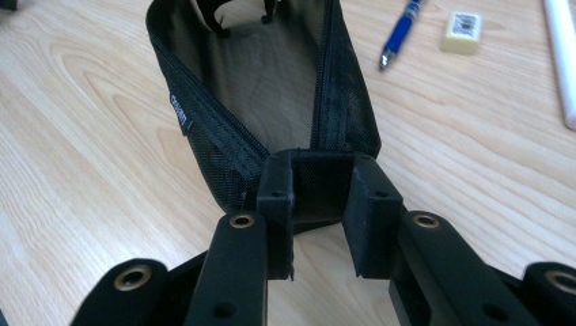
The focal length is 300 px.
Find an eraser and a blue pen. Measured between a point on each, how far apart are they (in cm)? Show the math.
Eraser: at (461, 40), depth ~ 20.6 cm
Blue pen: at (401, 30), depth ~ 22.0 cm
Gap across the image ~ 3.9 cm
Depth gap = 22.0 - 20.6 = 1.4 cm
Total distance = sqrt(gap across the image**2 + depth gap**2) = sqrt(3.9**2 + 1.4**2) = 4.1 cm
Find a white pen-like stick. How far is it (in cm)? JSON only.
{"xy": [560, 23], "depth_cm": 20.7}
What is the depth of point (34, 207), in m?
0.187
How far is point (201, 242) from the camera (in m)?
0.162
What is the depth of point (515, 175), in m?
0.162
